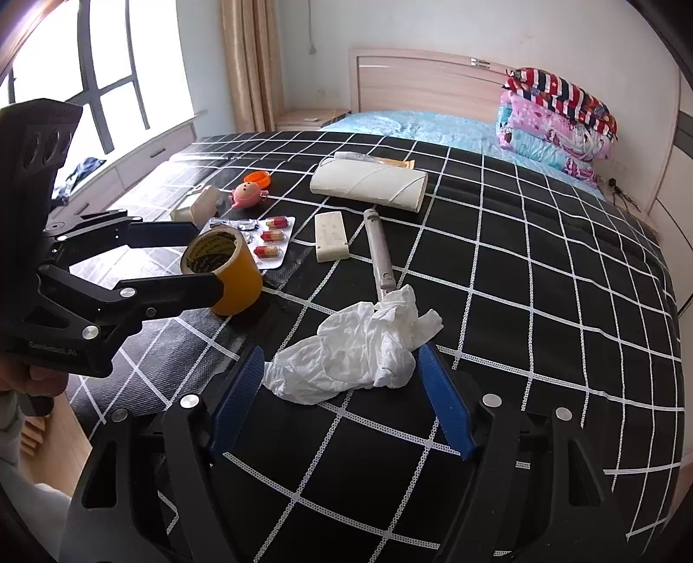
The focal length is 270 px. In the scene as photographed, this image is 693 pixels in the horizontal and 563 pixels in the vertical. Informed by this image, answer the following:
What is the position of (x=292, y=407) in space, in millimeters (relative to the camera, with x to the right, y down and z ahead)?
(-28, 65, 126)

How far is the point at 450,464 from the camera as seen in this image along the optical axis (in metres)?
0.099

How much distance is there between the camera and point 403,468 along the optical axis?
0.332 feet

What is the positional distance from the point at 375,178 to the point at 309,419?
187 millimetres

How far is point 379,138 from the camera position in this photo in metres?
0.343

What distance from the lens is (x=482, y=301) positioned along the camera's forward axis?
15.8 centimetres

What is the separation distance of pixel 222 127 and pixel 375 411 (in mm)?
1863

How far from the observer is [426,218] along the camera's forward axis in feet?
0.709

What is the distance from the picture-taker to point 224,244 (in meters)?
0.167

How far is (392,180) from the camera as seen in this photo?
0.208 metres

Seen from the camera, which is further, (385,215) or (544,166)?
(544,166)

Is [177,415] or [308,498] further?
[308,498]

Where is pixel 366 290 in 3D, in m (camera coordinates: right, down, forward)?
(0.013, 0.004, 0.172)

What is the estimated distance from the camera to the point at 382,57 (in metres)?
1.284

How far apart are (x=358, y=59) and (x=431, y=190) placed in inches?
71.81

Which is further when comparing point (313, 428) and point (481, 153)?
point (481, 153)

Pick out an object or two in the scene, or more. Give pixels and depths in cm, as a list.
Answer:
- tape roll (238,282): 15.3 cm
- crumpled white tissue (355,351): 12.5 cm

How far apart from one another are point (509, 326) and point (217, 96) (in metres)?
1.882
